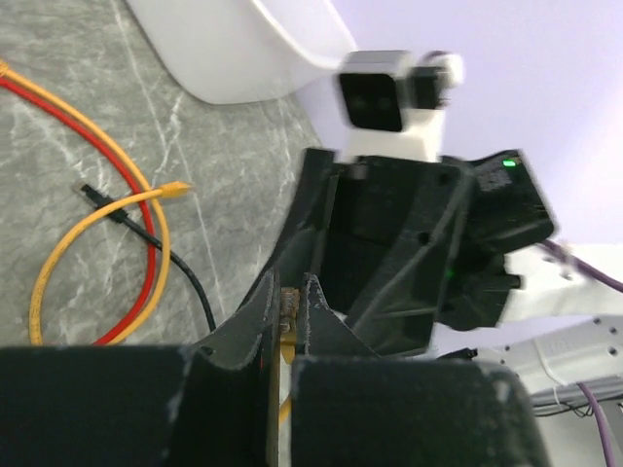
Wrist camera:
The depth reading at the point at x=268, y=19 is 0.36 m.
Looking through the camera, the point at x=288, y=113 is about 0.67 m away.
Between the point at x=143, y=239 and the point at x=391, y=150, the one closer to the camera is the point at x=391, y=150.
